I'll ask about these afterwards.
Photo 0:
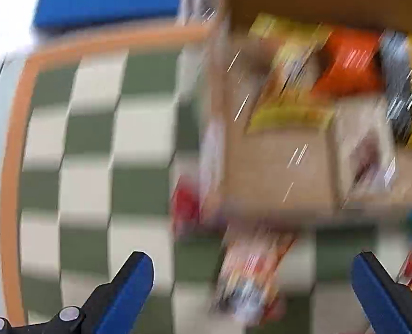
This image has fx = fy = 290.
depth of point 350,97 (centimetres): 30.0
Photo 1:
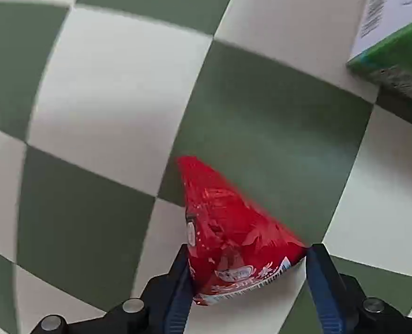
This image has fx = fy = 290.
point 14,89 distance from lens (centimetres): 13.4
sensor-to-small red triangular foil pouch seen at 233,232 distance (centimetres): 9.7
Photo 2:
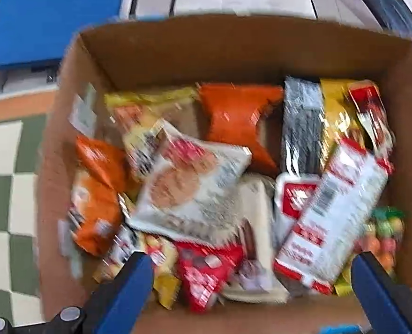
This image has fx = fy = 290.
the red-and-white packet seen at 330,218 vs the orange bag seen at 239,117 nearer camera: red-and-white packet
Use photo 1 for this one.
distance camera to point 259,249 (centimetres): 9.9
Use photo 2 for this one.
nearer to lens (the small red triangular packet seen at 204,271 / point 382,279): point 382,279
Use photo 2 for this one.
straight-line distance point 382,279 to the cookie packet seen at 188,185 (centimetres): 17.8
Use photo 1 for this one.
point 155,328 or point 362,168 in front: point 155,328
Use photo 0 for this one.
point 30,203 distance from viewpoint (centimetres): 35.5
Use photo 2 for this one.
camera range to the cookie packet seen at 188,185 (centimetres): 23.9
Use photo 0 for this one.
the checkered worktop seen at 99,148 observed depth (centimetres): 35.3
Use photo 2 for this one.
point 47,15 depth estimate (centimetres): 64.7
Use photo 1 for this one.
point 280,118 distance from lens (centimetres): 12.4
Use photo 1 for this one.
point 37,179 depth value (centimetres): 13.7
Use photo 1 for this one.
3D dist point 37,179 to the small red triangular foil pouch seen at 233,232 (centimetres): 11.1
